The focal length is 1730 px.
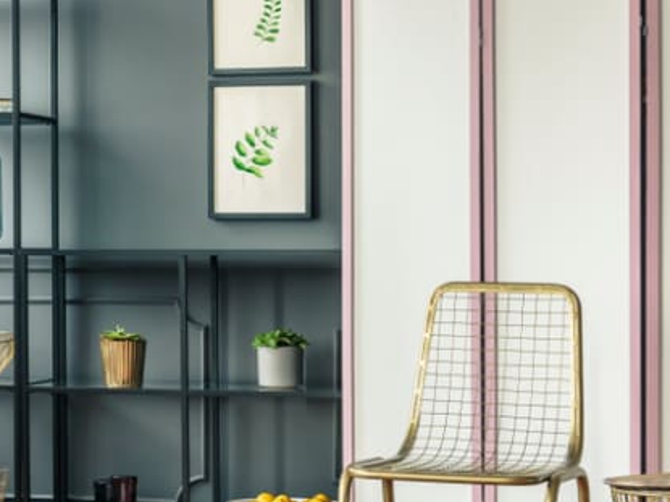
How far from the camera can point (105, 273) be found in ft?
17.6

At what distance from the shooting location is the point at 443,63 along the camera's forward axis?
4.50 meters

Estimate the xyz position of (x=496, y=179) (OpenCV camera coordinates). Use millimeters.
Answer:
(405, -179, 4423)

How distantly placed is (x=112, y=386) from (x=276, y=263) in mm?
614

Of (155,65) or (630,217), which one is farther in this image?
(155,65)

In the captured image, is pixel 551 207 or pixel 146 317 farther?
pixel 146 317

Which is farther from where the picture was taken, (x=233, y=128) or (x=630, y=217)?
(x=233, y=128)

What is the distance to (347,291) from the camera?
4596 millimetres

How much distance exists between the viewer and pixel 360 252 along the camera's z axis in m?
4.60

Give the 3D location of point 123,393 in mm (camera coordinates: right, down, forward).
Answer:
(-626, 421, 5104)

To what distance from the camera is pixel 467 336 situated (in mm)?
4431

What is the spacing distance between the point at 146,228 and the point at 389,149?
107 centimetres

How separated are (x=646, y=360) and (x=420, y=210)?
2.32ft

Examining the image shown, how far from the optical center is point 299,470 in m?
5.23

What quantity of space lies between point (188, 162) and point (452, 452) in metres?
1.40

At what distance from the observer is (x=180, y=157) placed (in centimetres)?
531

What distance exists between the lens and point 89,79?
17.6 ft

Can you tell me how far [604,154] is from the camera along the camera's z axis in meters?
4.29

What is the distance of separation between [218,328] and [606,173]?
148 centimetres

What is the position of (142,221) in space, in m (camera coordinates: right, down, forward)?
(-0.59, -0.09, 5.34)

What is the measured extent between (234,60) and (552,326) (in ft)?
4.75
